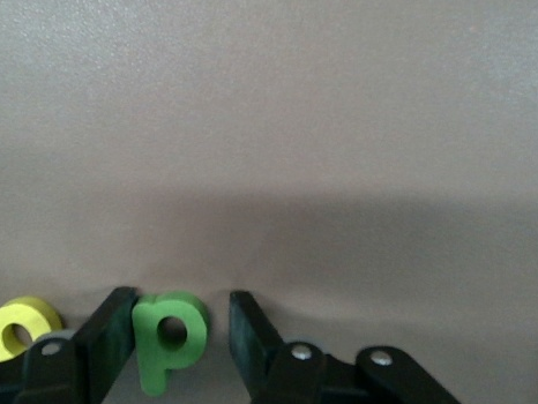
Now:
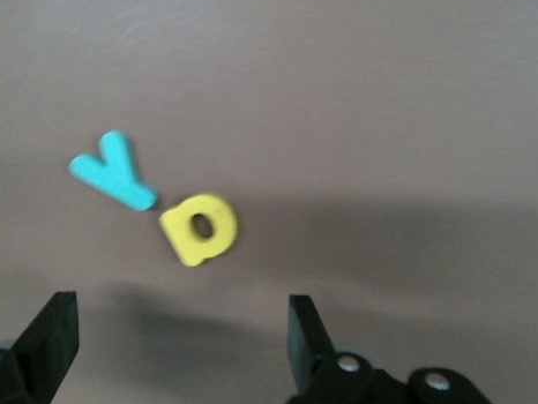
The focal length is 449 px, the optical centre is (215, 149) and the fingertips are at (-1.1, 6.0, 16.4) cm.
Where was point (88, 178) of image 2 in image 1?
out of view
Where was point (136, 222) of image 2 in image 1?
out of view
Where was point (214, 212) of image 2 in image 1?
[30, 323]
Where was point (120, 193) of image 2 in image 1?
out of view
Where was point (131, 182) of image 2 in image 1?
out of view
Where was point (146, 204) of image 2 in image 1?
out of view
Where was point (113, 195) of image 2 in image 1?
out of view
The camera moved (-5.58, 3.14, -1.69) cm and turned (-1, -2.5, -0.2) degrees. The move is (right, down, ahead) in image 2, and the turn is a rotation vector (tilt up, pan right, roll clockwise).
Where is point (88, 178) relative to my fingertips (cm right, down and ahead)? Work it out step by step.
Same point in image 1: out of view, so can't triangulate
Estimated depth ≈ 17.4 cm
Right of the camera = (x - centre x) × depth / focal length = (88 - 215) × 17.4 / 449 = -4.9 cm
Down from the camera = (y - centre y) × depth / focal length = (178 - 149) × 17.4 / 449 = 1.1 cm
Offset = (right, down, depth) - fingertips = (-4.9, 1.1, 17.4) - (-1.1, 6.0, 16.4) = (-3.8, -4.9, 1.0) cm
Between the fingers? no
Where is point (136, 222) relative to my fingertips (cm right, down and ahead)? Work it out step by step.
Same point in image 1: out of view, so can't triangulate
Estimated depth ≈ 18.1 cm
Right of the camera = (x - centre x) × depth / focal length = (136 - 215) × 18.1 / 449 = -3.2 cm
Down from the camera = (y - centre y) × depth / focal length = (222 - 149) × 18.1 / 449 = 2.9 cm
Offset = (right, down, depth) - fingertips = (-3.2, 2.9, 18.1) - (-1.1, 6.0, 16.4) = (-2.1, -3.1, 1.7) cm
Between the fingers? no
